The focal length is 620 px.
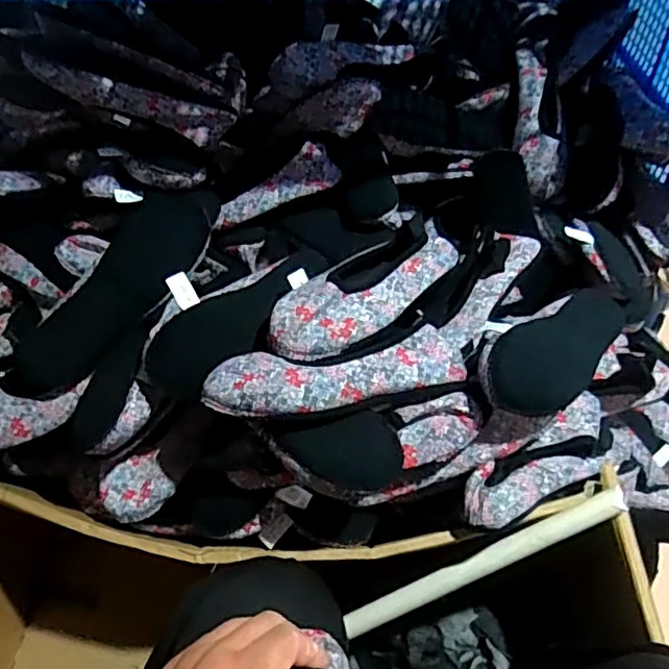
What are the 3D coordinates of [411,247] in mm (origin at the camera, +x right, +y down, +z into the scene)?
(83, -95, 671)

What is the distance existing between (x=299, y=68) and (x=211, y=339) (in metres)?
0.426

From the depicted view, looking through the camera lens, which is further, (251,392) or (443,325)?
(443,325)

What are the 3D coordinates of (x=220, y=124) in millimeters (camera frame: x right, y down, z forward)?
(-157, -288, 845)

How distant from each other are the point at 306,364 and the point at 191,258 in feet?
0.668

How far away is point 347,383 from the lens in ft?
1.876

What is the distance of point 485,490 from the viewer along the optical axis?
2.016 feet

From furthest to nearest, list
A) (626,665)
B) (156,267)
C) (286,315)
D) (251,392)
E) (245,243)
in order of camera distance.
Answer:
(245,243)
(156,267)
(286,315)
(251,392)
(626,665)

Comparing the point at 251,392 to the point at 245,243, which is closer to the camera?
the point at 251,392

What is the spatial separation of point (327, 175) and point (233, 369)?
34.0 centimetres

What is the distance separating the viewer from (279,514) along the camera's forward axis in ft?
2.086

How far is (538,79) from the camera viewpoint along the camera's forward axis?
91.1 centimetres

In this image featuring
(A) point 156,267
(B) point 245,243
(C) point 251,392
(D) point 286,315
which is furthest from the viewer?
(B) point 245,243

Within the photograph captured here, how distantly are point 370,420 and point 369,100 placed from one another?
482 mm

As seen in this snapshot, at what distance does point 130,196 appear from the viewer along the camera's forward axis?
2.550ft

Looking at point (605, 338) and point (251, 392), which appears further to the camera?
point (605, 338)

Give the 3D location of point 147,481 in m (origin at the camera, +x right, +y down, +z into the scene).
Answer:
(-0.197, 0.155, 0.649)

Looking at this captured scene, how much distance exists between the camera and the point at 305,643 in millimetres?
355

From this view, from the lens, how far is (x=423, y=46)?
948mm

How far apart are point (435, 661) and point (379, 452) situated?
1.073ft

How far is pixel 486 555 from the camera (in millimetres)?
629

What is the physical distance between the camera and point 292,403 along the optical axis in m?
0.553

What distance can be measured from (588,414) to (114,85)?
688mm
